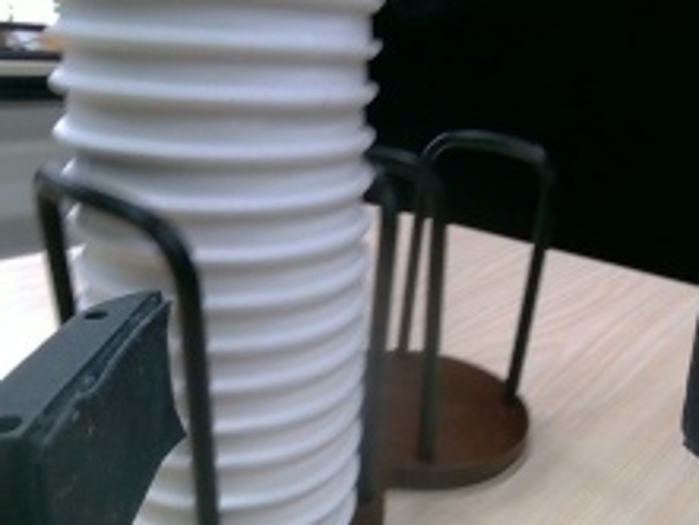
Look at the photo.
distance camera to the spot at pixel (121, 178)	6.7 inches
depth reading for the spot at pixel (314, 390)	7.8 inches
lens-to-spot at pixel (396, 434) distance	11.3 inches
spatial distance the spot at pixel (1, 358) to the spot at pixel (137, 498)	12.6 inches
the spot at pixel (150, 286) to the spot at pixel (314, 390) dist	2.2 inches
